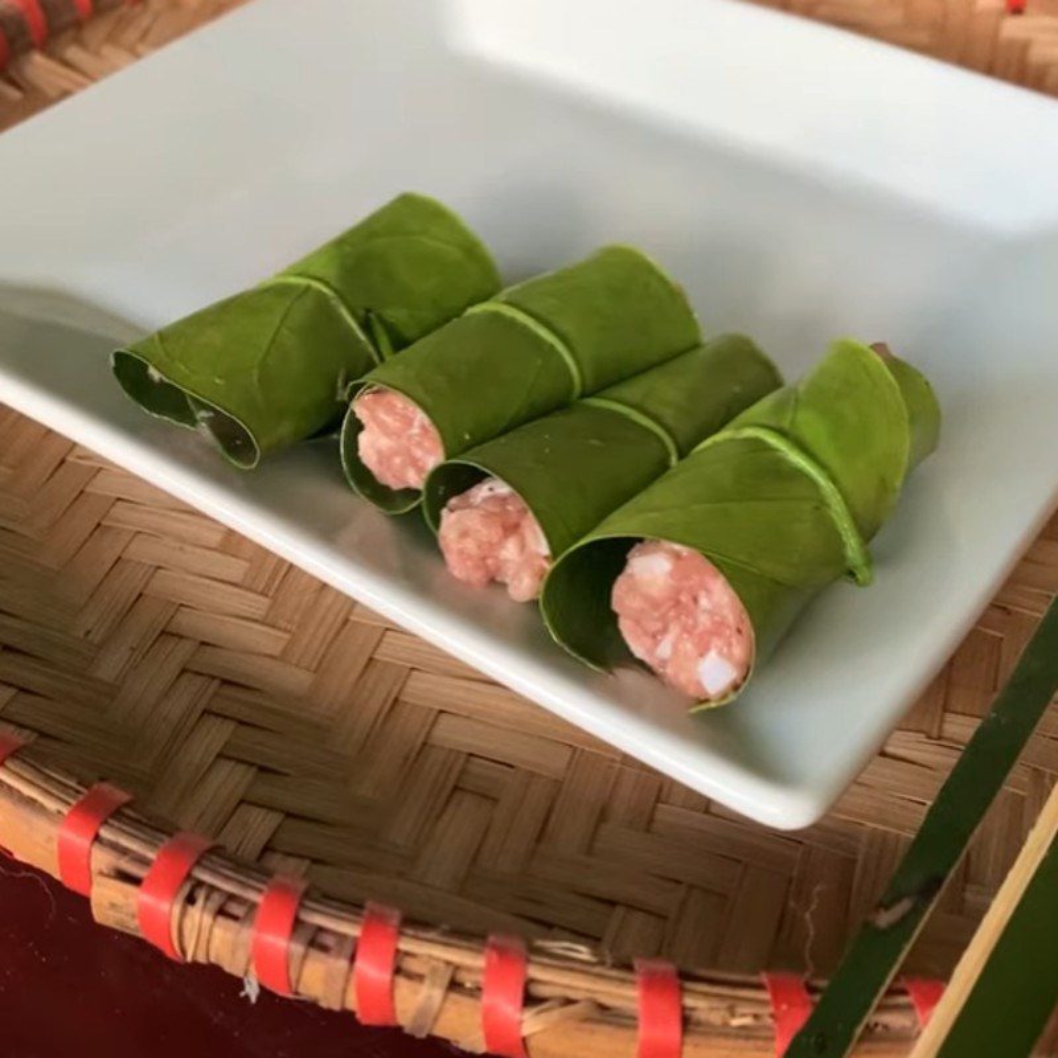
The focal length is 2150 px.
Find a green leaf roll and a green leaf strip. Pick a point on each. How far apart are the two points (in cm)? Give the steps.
Green leaf roll: at (751, 519), depth ≈ 32.3 cm
Green leaf strip: at (824, 487), depth ≈ 33.1 cm
Offset across the image ≈ 1.3 cm
Depth offset = 33.1 - 32.3 = 0.8 cm
Total distance = sqrt(offset across the image^2 + depth offset^2) = sqrt(1.3^2 + 0.8^2) = 1.5 cm
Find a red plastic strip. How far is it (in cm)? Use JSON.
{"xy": [376, 966], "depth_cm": 30.6}
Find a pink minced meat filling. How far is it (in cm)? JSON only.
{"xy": [683, 619], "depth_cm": 32.0}
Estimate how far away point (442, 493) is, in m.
0.34
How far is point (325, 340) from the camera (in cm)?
36.6
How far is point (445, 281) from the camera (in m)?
0.38
